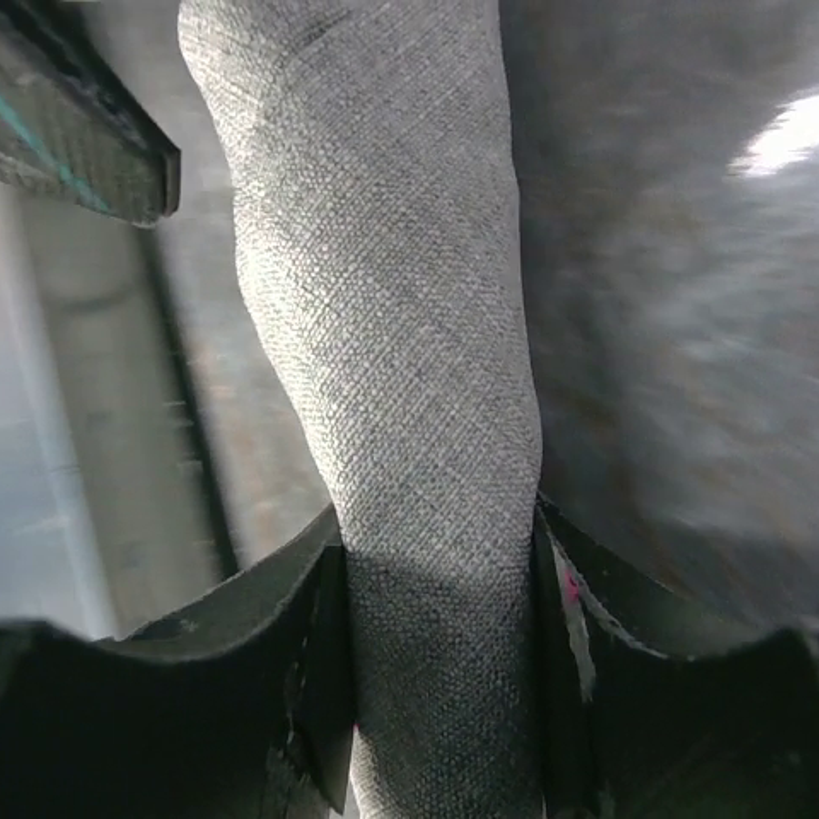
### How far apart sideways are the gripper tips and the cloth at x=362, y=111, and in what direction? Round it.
Left: 1 centimeter

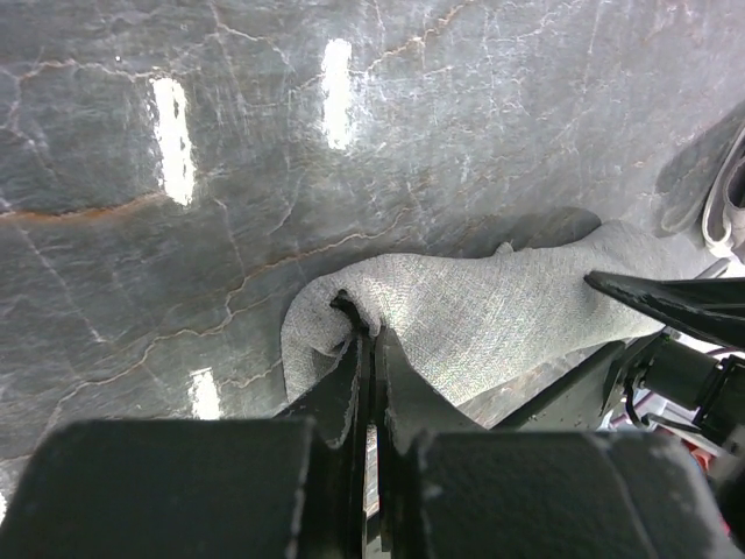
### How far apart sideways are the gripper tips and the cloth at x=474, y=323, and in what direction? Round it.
Right: 4 centimeters

